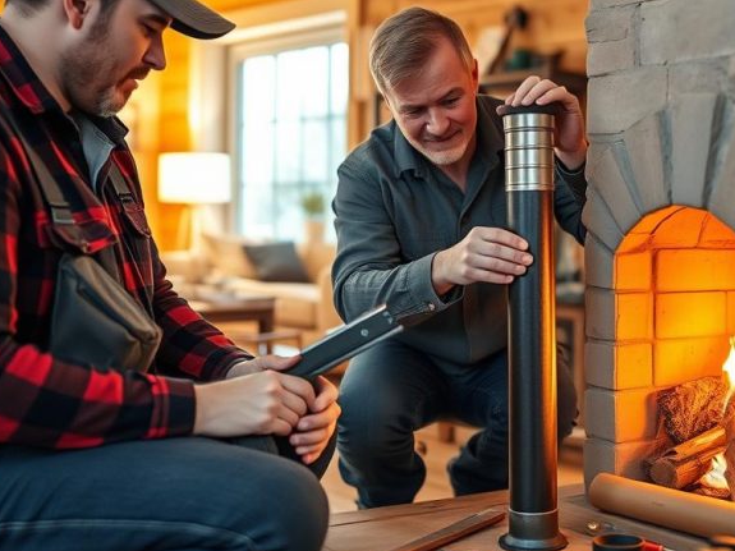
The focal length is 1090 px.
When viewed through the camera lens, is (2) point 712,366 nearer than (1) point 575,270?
Yes

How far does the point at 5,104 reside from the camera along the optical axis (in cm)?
156

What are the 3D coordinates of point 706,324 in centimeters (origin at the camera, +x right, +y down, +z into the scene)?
(70, 10, 221)

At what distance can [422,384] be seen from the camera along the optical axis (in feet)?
7.65

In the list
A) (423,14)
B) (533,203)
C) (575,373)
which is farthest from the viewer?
(575,373)

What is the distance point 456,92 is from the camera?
218 centimetres

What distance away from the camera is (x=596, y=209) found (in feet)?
6.67

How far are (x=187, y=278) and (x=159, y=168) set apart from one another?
1.19 m

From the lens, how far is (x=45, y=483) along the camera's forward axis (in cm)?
151

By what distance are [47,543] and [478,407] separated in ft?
3.48

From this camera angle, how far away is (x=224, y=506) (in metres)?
1.51

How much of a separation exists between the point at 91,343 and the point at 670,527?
0.99 meters

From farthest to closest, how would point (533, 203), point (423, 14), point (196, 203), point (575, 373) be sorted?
point (196, 203), point (575, 373), point (423, 14), point (533, 203)

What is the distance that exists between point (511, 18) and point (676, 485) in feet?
11.4

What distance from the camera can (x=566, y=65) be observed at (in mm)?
4944

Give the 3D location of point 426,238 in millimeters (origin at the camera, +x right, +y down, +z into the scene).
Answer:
(126, -79, 2324)

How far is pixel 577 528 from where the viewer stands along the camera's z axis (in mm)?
1892

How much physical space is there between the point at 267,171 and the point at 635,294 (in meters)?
5.58

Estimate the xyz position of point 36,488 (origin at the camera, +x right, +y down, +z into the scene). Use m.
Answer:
(-0.44, 0.28, 1.51)

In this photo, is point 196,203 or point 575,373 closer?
point 575,373

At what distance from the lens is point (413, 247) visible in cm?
233

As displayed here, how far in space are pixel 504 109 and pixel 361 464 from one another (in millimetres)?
876

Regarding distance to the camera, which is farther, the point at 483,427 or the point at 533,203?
the point at 483,427
